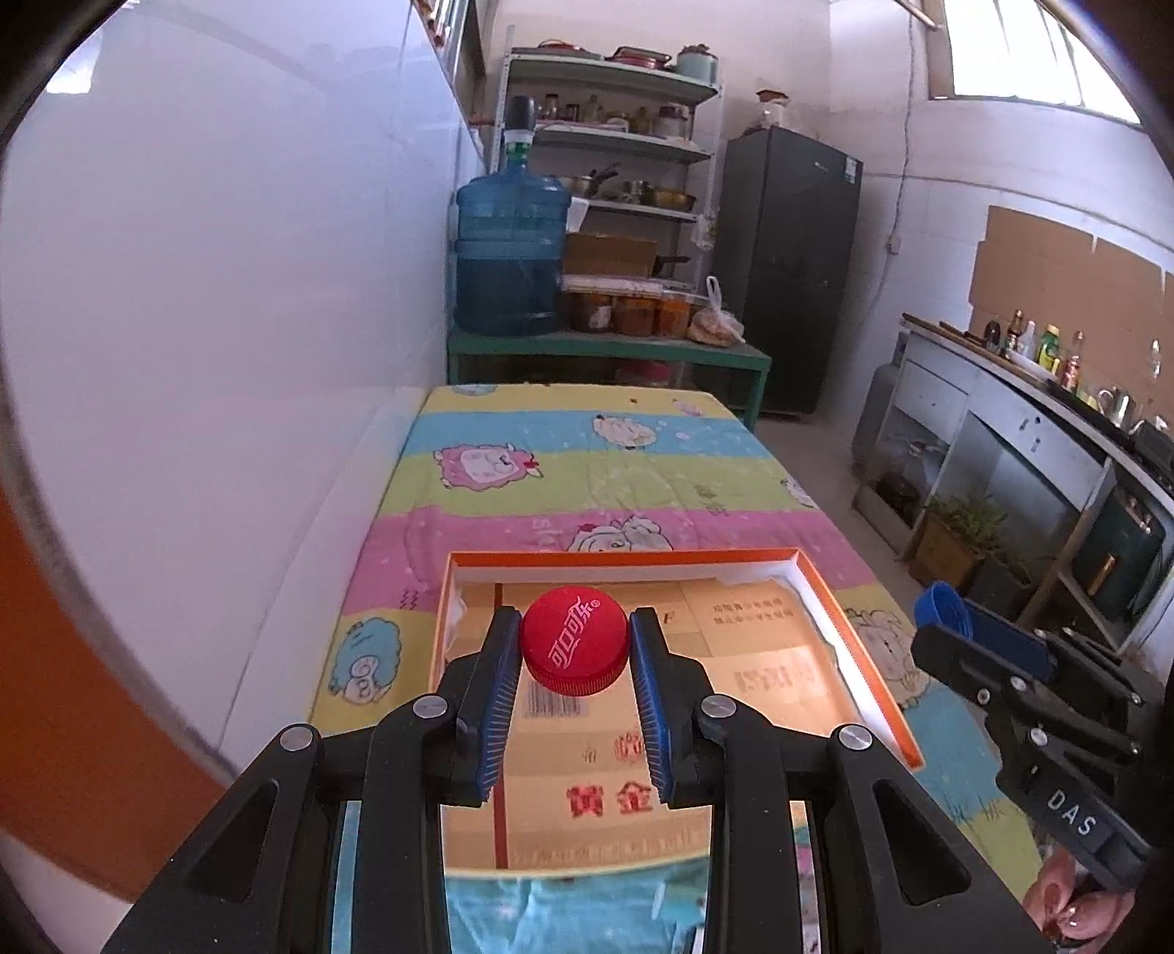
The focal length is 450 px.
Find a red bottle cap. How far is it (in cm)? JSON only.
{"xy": [572, 630], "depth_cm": 11.4}
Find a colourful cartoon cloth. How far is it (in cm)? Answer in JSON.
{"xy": [511, 465], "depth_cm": 51.6}
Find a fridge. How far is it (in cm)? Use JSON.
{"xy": [789, 190], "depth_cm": 151.3}
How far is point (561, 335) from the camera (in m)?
1.026
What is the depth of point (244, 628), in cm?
17.8
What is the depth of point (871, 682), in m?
0.260
